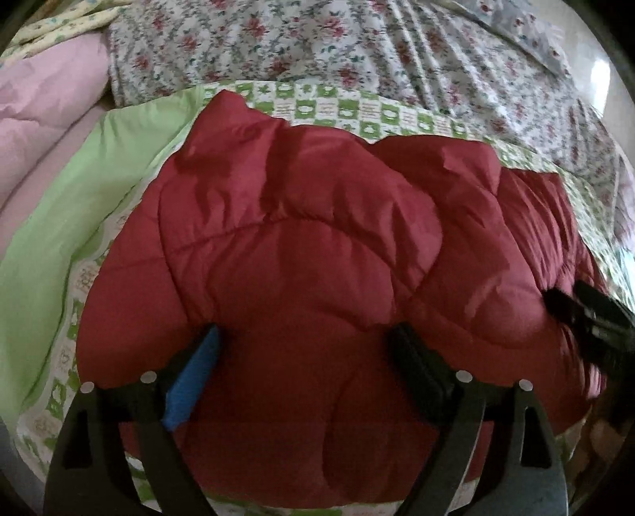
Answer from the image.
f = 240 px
> how far away is the surface at x=191, y=310 from the camera in this shot
Its depth is about 12 cm.
> Where in the image do you see the green checked sheet, and how far from the camera (in cm)?
x=357, y=107, 35 cm
> How far apart, point to point, are the surface at x=345, y=110 and the surface at x=421, y=265?
roughly 34 cm
